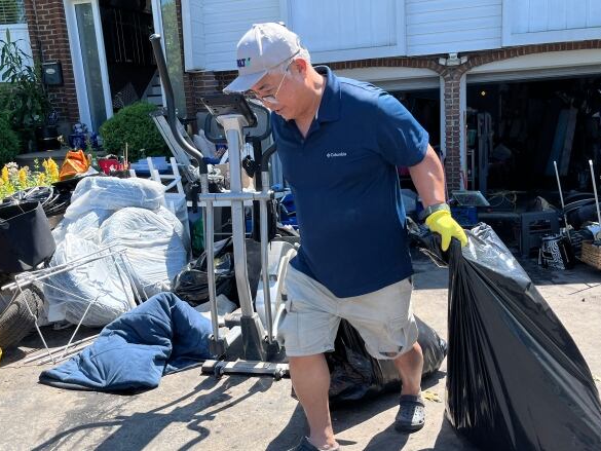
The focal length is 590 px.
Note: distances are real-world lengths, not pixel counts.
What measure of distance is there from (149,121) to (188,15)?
1707mm

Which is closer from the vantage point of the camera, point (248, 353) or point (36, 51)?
point (248, 353)

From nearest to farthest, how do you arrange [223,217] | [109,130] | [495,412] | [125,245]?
[495,412]
[125,245]
[223,217]
[109,130]

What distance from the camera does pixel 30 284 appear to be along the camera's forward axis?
14.3 ft

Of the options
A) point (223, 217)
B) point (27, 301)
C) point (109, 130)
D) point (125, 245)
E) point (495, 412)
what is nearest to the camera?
point (495, 412)

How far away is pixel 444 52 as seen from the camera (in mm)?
8323

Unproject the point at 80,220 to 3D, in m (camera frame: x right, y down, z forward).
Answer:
(-2.00, -0.05, 5.38)

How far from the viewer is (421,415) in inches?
115

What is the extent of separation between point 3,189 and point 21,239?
1.82 m

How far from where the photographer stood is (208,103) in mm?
3441

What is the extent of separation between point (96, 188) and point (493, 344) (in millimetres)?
4153

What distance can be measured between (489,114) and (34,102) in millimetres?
8167

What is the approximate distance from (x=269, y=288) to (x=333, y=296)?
1.14 metres

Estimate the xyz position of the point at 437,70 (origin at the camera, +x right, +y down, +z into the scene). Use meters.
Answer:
(2.01, -2.28, 8.71)

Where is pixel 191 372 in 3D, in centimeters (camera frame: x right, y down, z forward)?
(-71, 95, 384)

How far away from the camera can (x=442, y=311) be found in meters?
4.80

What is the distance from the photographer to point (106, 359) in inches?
151

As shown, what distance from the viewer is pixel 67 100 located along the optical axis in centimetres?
996

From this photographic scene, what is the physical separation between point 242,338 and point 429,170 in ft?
6.02

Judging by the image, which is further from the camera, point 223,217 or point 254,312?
point 223,217

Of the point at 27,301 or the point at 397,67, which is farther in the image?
the point at 397,67

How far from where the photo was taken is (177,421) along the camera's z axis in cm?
323

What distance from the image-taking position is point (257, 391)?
3.49 meters
